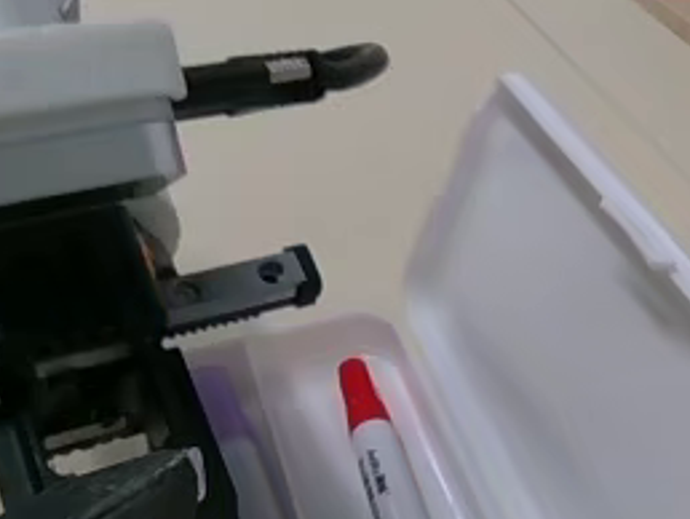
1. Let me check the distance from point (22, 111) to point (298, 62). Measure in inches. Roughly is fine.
3 in.
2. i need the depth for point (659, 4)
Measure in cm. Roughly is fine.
57 cm.
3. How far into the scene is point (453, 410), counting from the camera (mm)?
326 mm.
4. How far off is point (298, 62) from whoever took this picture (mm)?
272 mm.
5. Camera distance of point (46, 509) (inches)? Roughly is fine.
3 in.
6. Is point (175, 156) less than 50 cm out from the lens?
Yes.
